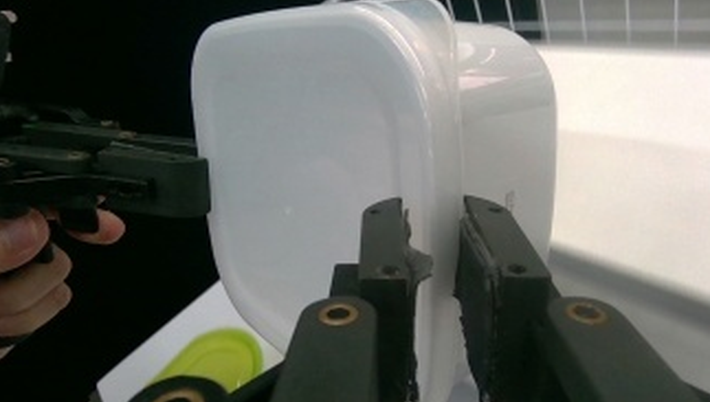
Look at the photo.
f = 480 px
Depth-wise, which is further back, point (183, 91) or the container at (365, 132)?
point (183, 91)

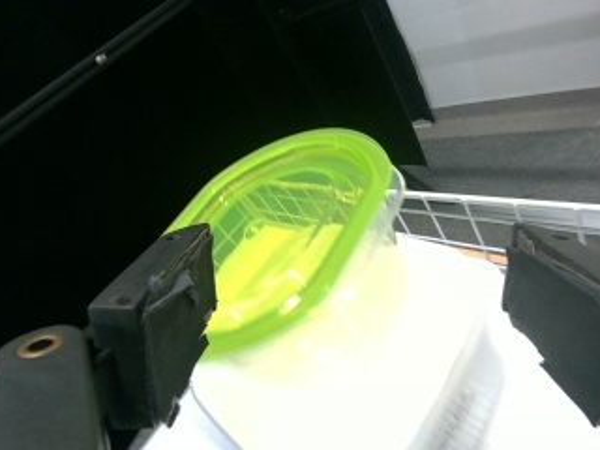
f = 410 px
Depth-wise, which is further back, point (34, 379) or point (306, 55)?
point (306, 55)

